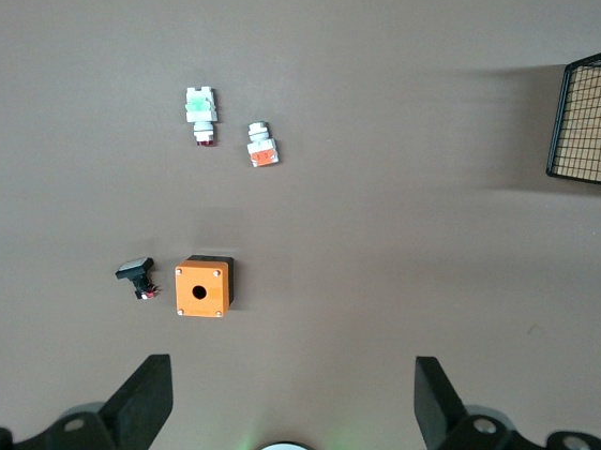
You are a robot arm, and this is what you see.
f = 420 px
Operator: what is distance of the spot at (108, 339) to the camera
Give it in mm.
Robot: 731 millimeters.
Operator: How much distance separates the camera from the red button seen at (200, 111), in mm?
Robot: 607 millimeters.
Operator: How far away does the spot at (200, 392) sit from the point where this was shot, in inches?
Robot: 28.9 inches.
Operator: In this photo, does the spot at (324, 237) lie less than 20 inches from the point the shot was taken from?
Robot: No.
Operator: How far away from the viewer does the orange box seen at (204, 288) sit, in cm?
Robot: 63.1 centimeters.
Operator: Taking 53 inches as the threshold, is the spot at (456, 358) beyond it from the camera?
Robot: No.
